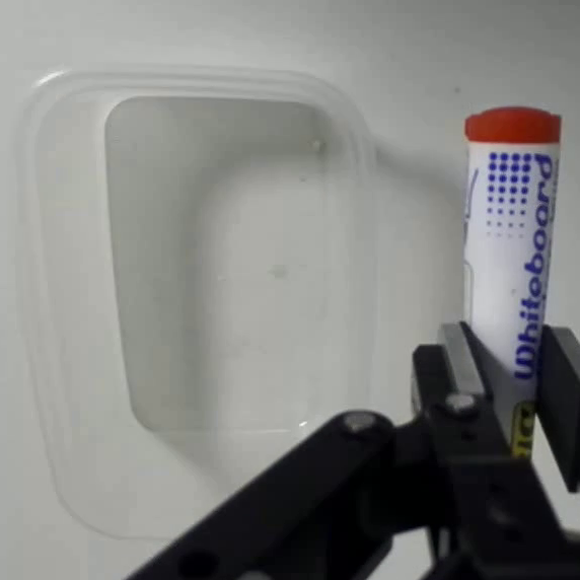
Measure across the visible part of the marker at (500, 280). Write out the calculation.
True size ≈ 1.8 cm
Edge pixels: (464, 280), (546, 282)
Apparent size = √((546 - 464)² + (282 - 280)²) = 82 px
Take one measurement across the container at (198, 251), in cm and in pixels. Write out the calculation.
True size ≈ 13.7 cm
Edge pixels: (21, 303), (373, 303)
Apparent size = 373 - 21 = 352 px
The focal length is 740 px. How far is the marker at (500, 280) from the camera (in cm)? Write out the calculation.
Distance from the camera = focal length · true size / apparent size = 740 · 1.8 / 82 = 16.2 cm
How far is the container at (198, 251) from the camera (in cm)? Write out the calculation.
Distance from the camera = focal length · true size / apparent size = 740 · 13.7 / 352 = 28.8 cm
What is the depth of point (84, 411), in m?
0.308
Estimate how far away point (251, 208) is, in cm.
28.3
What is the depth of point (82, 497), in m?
0.324
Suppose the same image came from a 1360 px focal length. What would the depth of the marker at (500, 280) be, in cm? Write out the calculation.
Distance from the camera = focal length · true size / apparent size = 1360 · 1.8 / 82 = 29.9 cm
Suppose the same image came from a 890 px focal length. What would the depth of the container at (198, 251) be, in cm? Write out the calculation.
Distance from the camera = focal length · true size / apparent size = 890 · 13.7 / 352 = 34.6 cm
